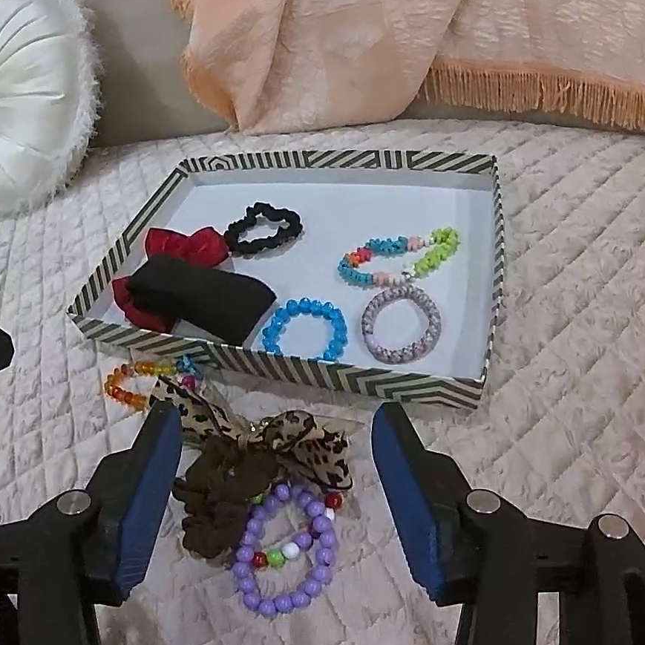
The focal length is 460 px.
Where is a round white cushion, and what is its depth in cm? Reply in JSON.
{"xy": [15, 97], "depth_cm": 53.7}
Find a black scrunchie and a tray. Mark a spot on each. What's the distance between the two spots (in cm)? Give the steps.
Black scrunchie: at (288, 217), depth ≈ 40.2 cm
Tray: at (349, 197), depth ≈ 41.6 cm
Gap in the image plane ≈ 6.2 cm
Depth gap = 41.6 - 40.2 = 1.4 cm
Distance = sqrt(gap in the image plane^2 + depth gap^2) = sqrt(6.2^2 + 1.4^2) = 6.4 cm
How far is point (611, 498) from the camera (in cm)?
18.3
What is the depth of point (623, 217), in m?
0.307
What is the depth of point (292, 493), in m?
0.239
